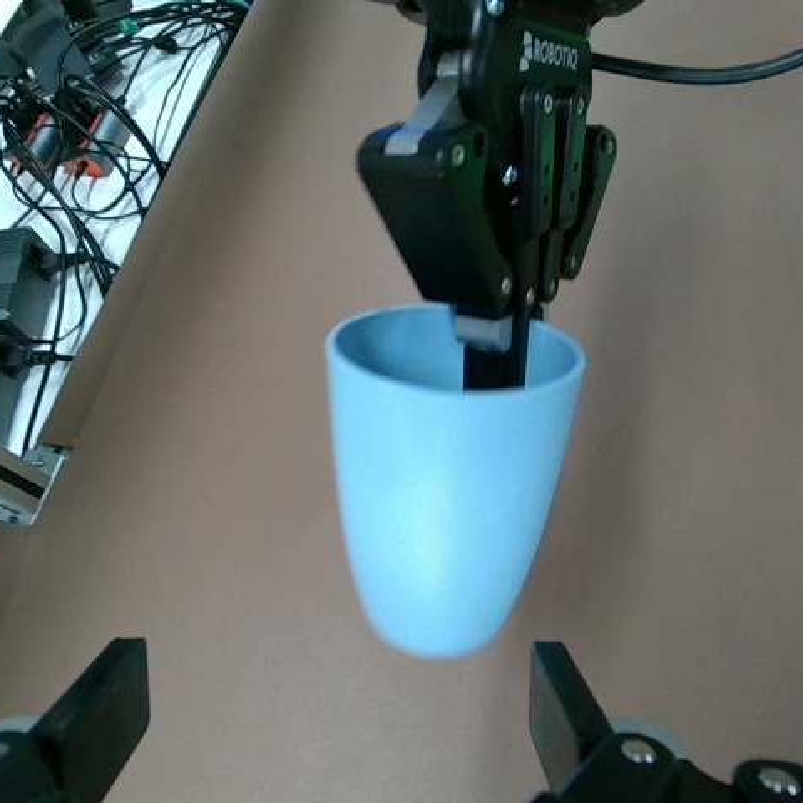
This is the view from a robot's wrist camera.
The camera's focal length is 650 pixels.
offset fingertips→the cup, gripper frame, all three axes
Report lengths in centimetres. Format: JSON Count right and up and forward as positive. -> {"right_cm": 3.5, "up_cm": 3.2, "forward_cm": 8.6}
